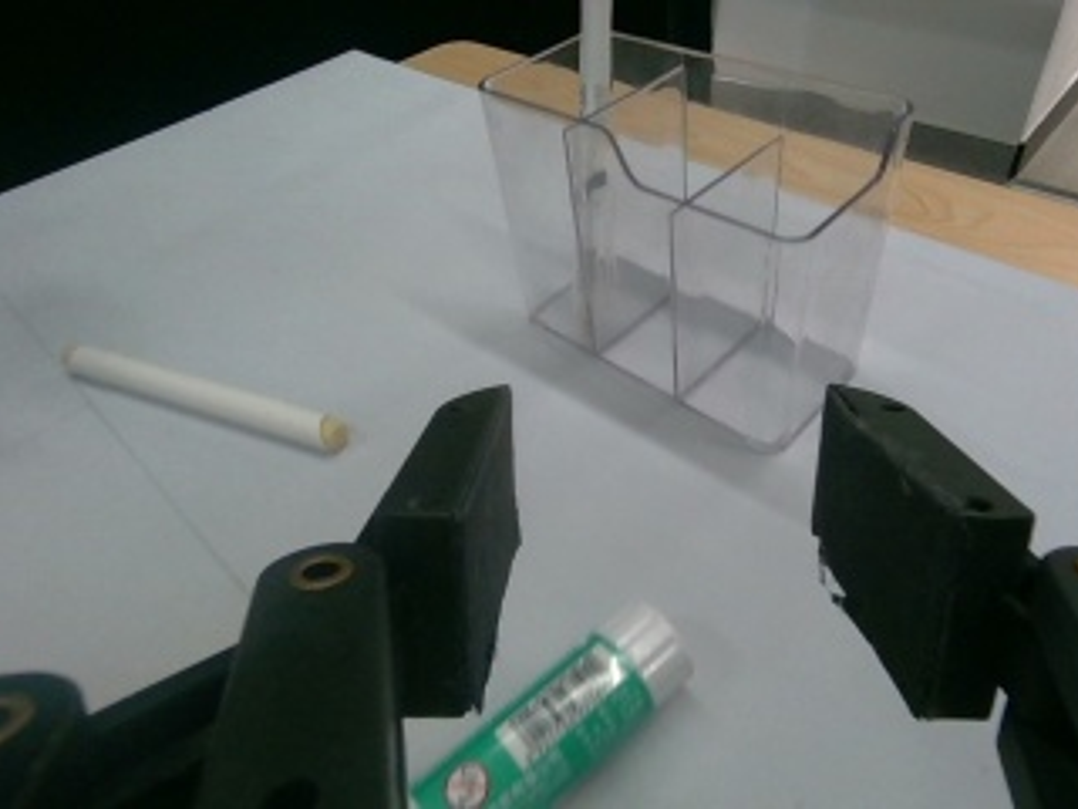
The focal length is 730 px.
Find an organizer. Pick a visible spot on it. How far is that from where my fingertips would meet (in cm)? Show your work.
Where the fingertips would meet: pixel (658, 459), depth ~ 11.2 cm
Organizer: pixel (688, 230), depth ~ 21.1 cm
Forward = object depth - fingertip depth = 21.1 - 11.2 = 9.9 cm
Right of the fingertips ~ 1.7 cm
Down from the fingertips ~ -5.9 cm
Distance = sqrt(forward**2 + right**2 + down**2) = sqrt(9.9**2 + 1.7**2 + (-5.9)**2) = 11.6 cm
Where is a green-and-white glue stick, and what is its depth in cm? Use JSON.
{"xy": [550, 736], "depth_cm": 16.6}
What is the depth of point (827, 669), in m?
0.196
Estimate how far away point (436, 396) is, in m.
0.284
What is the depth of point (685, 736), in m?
0.186
